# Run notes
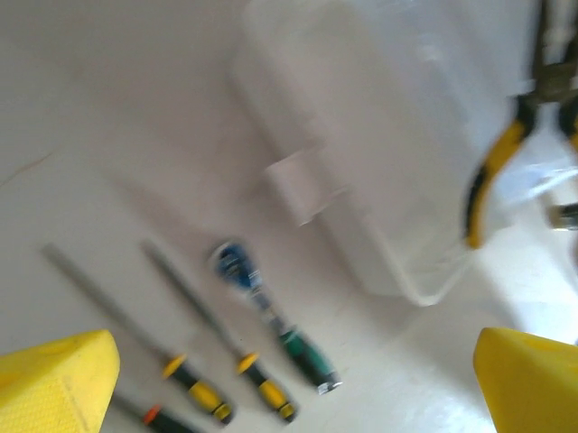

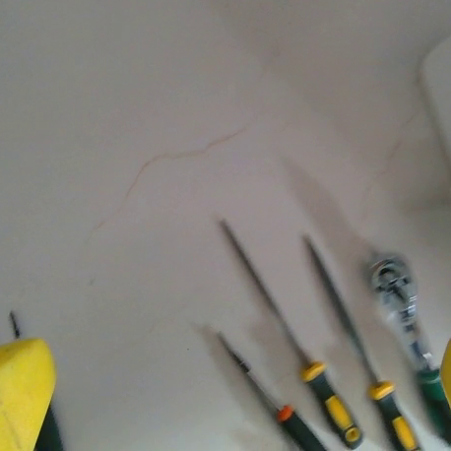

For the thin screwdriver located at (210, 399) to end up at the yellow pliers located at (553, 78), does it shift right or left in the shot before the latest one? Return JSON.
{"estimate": "right"}

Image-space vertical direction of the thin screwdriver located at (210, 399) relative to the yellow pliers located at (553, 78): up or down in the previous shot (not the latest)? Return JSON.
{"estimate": "down"}

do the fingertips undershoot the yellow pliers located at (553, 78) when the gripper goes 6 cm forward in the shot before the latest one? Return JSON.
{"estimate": true}

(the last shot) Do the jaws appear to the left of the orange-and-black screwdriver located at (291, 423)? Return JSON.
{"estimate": true}

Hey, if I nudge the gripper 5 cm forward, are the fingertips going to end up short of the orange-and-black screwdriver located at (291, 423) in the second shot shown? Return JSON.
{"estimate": true}

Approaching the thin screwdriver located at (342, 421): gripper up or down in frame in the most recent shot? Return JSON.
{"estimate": "down"}

